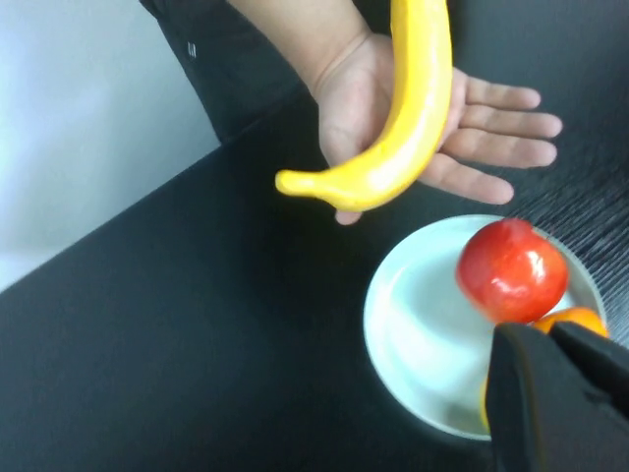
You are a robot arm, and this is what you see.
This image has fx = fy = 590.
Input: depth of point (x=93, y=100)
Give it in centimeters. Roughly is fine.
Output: 59 cm
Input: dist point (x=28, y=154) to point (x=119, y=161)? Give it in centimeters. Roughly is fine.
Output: 9 cm
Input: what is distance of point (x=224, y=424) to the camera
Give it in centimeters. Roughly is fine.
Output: 50 cm
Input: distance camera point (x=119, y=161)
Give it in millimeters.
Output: 644 mm
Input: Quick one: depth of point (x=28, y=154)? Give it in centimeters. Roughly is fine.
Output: 58 cm
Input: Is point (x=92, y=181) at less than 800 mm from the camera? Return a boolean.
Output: true
